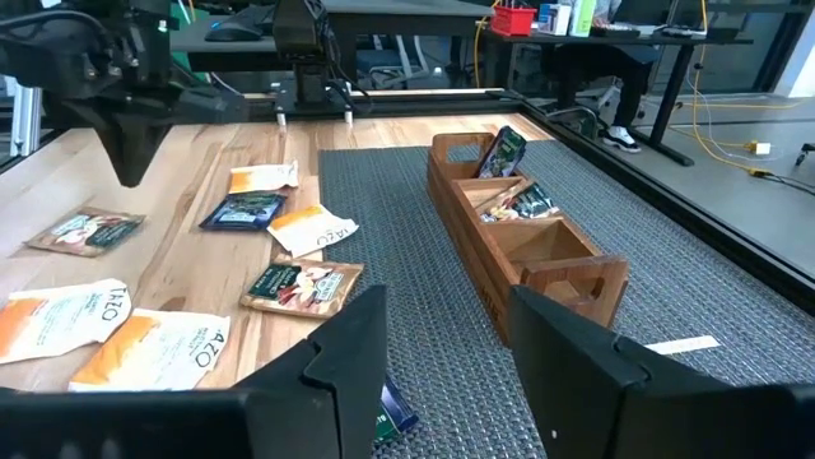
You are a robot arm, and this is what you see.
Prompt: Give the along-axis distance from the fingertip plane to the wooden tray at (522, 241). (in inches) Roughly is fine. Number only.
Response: 8

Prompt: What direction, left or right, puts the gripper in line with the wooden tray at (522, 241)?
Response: right

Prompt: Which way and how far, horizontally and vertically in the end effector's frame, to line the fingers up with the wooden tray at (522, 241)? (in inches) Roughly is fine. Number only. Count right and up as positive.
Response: [3, -3]

